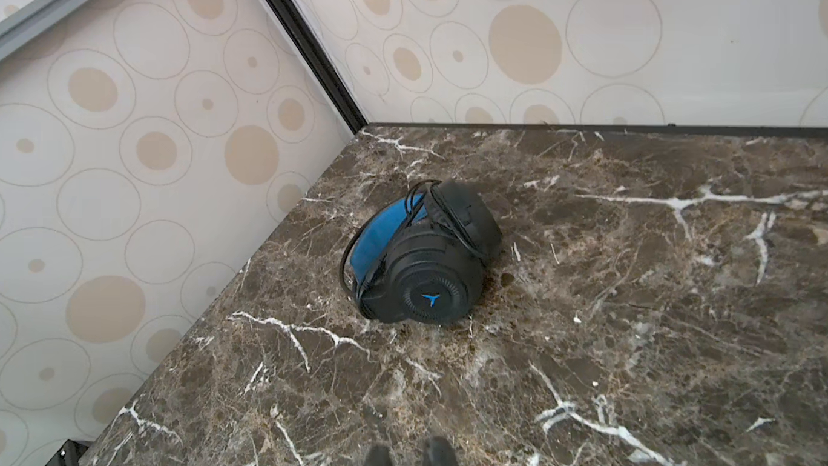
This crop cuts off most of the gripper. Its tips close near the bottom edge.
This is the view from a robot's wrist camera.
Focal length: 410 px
From the wrist camera, does the black headphones at column 425, row 246 show up left or right of the gripper?
right

Ignoring left-right and up-down, how far ahead of the fingers along the gripper's pointing direction is the black headphones at column 425, row 246? A rough figure will do.
~11 inches

